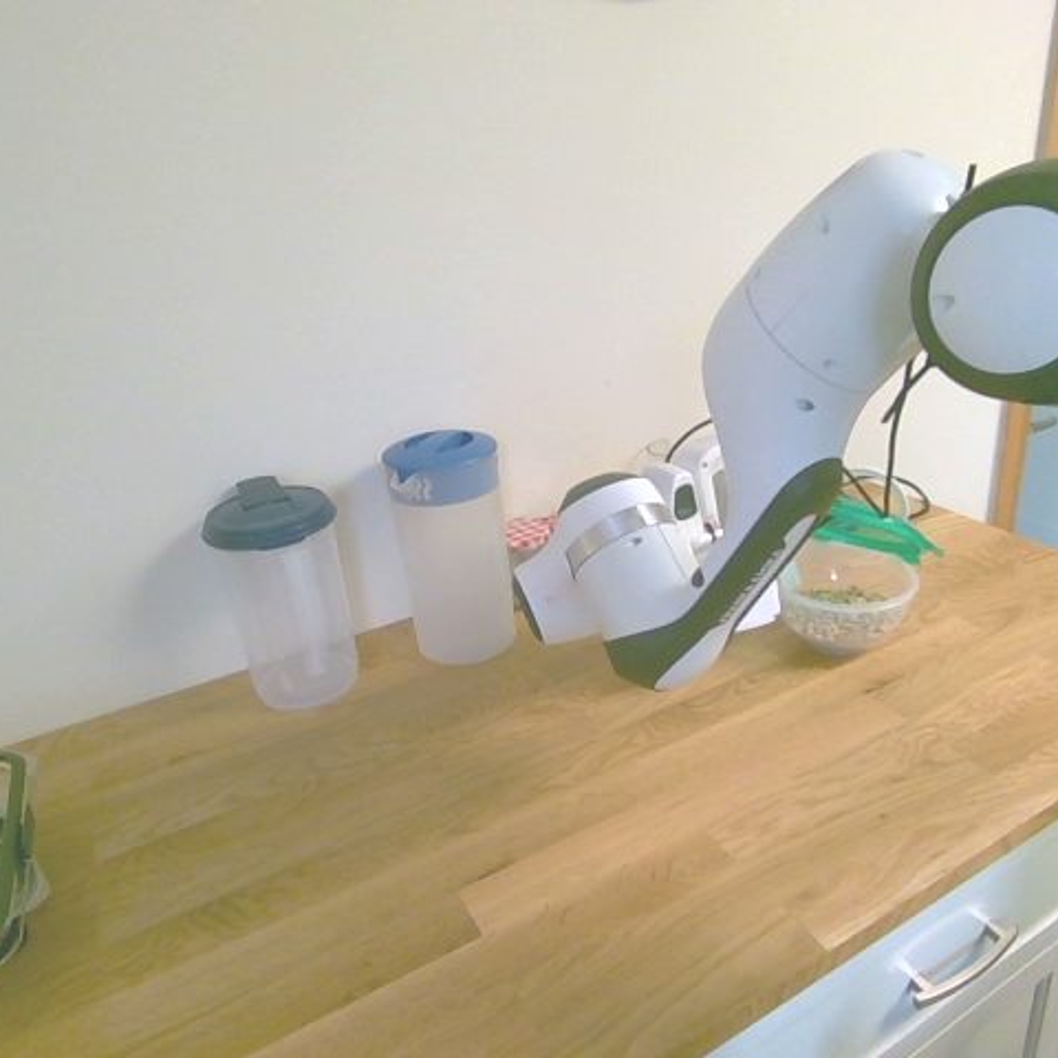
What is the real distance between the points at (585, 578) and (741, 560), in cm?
16.0
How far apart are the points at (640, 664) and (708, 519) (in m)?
0.198
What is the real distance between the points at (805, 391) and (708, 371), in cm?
6.7
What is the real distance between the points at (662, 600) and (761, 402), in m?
0.193
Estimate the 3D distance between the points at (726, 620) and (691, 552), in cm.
8.3
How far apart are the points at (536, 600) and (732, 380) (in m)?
0.294
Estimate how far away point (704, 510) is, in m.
0.800
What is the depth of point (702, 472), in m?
0.792
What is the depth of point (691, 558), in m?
0.687
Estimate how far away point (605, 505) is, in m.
0.688
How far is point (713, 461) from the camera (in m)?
0.796
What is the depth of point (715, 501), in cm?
81.8
